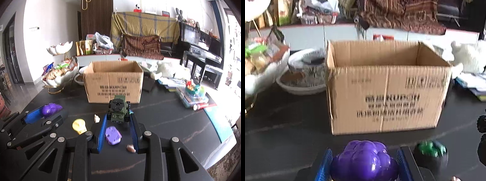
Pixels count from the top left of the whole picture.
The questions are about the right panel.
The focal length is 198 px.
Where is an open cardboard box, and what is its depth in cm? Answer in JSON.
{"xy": [386, 87], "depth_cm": 34.6}
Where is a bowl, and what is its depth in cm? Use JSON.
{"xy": [306, 77], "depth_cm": 52.0}
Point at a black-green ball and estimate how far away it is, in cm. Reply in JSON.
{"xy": [430, 154], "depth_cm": 29.0}
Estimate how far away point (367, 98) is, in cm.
35.5
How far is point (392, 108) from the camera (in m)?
0.377
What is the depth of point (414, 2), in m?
1.500
